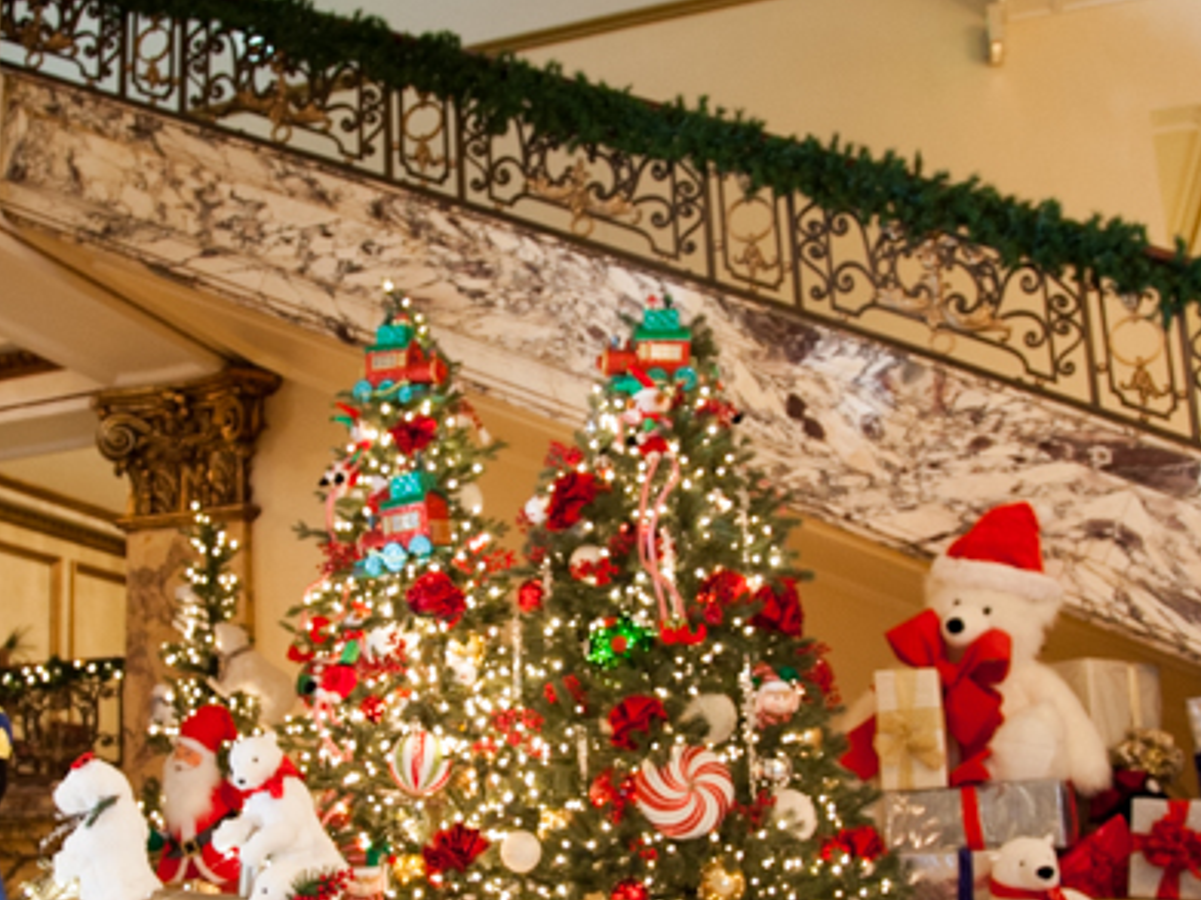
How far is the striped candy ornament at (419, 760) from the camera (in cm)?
488.3
